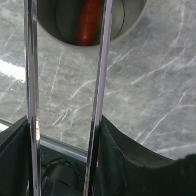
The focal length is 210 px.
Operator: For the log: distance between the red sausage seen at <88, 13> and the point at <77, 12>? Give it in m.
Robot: 0.025 meters
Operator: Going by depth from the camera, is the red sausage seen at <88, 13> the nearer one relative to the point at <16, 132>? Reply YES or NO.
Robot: NO
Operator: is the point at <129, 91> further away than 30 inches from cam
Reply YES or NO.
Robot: NO
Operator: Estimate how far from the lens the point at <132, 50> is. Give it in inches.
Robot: 13.5 inches
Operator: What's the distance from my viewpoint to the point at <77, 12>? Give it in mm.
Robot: 324 millimeters
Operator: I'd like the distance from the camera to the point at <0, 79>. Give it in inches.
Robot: 13.7 inches
